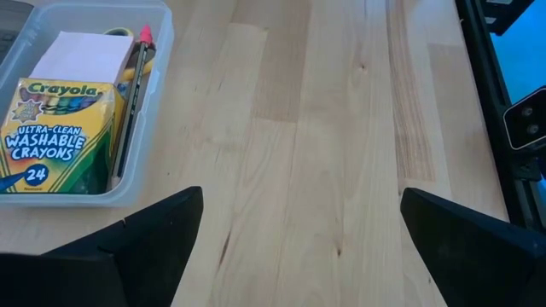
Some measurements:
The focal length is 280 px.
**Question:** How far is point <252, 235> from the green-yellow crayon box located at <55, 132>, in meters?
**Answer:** 0.173 m

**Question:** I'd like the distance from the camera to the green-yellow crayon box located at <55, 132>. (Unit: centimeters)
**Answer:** 21.2 cm

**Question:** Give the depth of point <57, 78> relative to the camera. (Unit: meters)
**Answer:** 0.253 m

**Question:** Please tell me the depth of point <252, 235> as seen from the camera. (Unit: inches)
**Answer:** 8.7 in

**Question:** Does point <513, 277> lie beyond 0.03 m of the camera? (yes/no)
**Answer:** yes

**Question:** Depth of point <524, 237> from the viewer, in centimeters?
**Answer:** 6.6 cm

